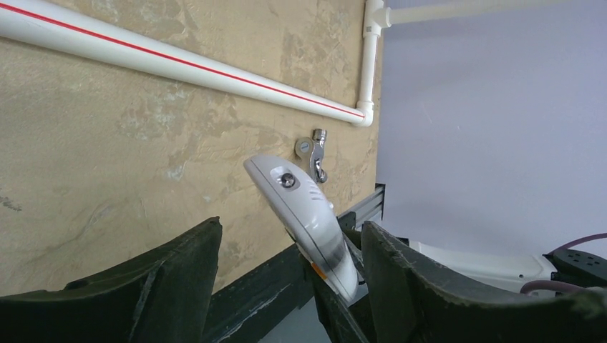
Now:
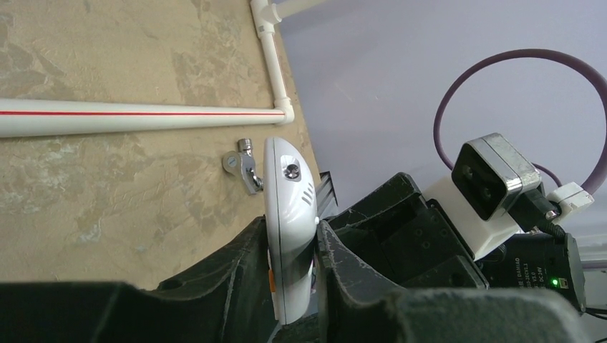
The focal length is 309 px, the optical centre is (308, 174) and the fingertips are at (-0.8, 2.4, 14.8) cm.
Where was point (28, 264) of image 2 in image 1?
[126, 182]
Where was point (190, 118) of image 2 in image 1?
[283, 96]
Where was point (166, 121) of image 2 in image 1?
[262, 93]
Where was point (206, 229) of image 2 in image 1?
[263, 200]
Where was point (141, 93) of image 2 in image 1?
[250, 61]
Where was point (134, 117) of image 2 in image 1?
[239, 82]
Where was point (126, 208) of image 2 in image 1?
[207, 159]
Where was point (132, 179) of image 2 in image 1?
[219, 136]
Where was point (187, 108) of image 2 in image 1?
[282, 86]
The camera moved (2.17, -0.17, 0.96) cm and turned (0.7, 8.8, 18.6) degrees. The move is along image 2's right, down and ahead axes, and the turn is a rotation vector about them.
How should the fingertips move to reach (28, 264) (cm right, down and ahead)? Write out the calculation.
Match in image 1: (126, 182)
Lens distortion: small
Corrected for the turn = (126, 182) rotated by (-0.7, -8.8, -18.6) degrees = (70, 259)
Parallax in x = 70 - 28 = 42 px
Pixels from centre = 70 - 308 = -238 px
Depth = (focal length * move right - pixels from centre * move ahead) / parallax = (309 * 2.17 - (-238) * 0.96) / 42 = (670.53 - (-228.48)) / 42 = 899.01 / 42 = 21.4 cm
Right of the camera ≈ -19.6 cm
Down from the camera ≈ 6.4 cm
Offset = (right, down, depth) - fingertips = (-19.6, 6.4, 21.4) - (-0.8, 2.4, 14.8) = (-18.8, 4.0, 6.6) cm
Between the fingers? no
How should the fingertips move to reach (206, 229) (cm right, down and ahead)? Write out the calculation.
Match in image 1: (263, 200)
Lens distortion: small
Corrected for the turn = (263, 200) rotated by (-0.7, -8.8, -18.6) degrees = (226, 226)
Parallax in x = 226 - 206 = 20 px
Pixels from centre = 226 - 308 = -82 px
Depth = (focal length * move right - pixels from centre * move ahead) / parallax = (309 * 2.17 - (-82) * 0.96) / 20 = (670.53 - (-78.72)) / 20 = 749.25 / 20 = 37.5 cm
Right of the camera = (x - centre x) * depth / focal length = (206 - 308) * 37.5 / 309 = -12.4 cm
Down from the camera = (y - centre y) * depth / focal length = (229 - 174) * 37.5 / 309 = 6.7 cm
Offset = (right, down, depth) - fingertips = (-12.4, 6.7, 37.5) - (-0.8, 2.4, 14.8) = (-11.6, 4.3, 22.7) cm
Between the fingers? no
